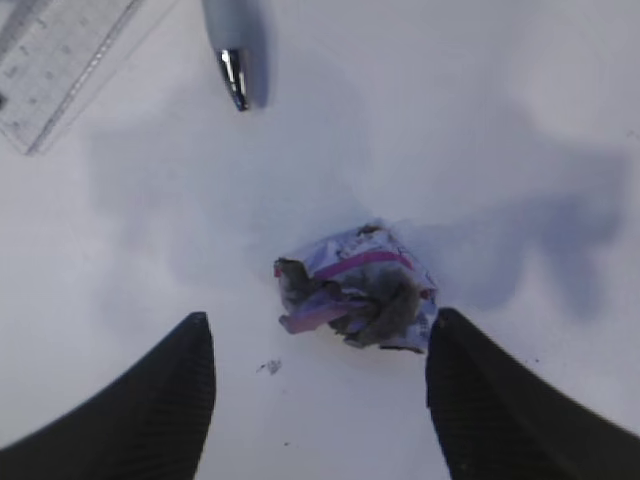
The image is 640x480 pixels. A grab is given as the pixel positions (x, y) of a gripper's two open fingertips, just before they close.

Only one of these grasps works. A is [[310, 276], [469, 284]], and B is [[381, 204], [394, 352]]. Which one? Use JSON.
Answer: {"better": "B", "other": "finger_hits_object"}

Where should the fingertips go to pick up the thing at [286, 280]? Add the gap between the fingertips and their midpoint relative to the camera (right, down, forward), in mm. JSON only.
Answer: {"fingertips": [[346, 192], [363, 366]], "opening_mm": 54, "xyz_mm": [10, 18, 143]}

